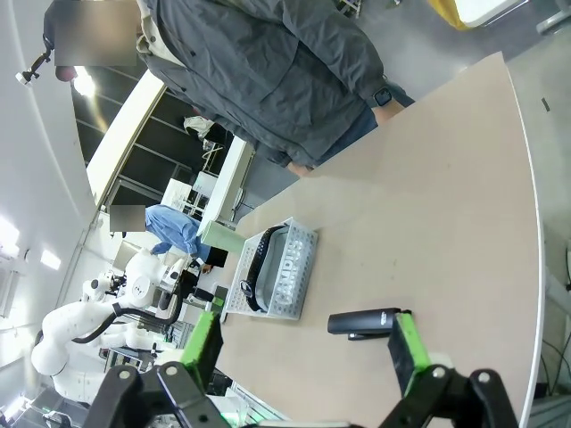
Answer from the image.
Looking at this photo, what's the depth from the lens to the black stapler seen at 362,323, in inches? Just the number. 16.0
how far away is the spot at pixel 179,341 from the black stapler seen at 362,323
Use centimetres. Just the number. 235.9
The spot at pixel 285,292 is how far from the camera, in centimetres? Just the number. 63.0
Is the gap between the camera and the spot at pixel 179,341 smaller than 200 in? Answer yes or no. yes
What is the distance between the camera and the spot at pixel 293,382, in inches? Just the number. 21.9
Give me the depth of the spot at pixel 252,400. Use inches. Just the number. 36.7
